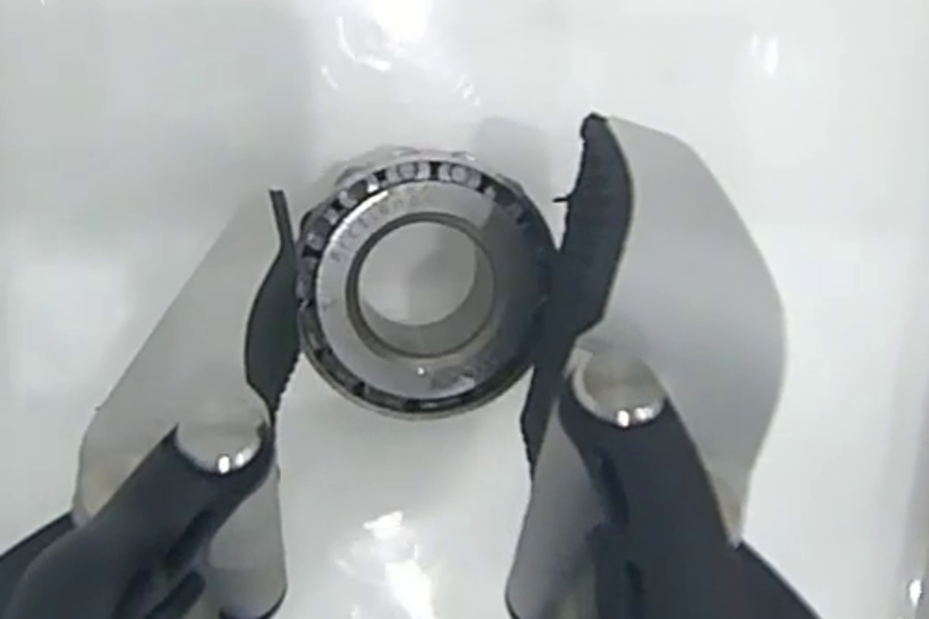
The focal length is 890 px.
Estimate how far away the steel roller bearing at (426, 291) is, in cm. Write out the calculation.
True size ≈ 3.7 cm
Edge pixels: (426, 151), (426, 415)
Apparent size = 415 − 151 = 264 px
Distance = focal length × true size / apparent size = 890 × 3.7 / 264 = 12.5 cm
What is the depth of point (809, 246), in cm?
14.5
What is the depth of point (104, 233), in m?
0.137
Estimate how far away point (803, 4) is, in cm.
13.9
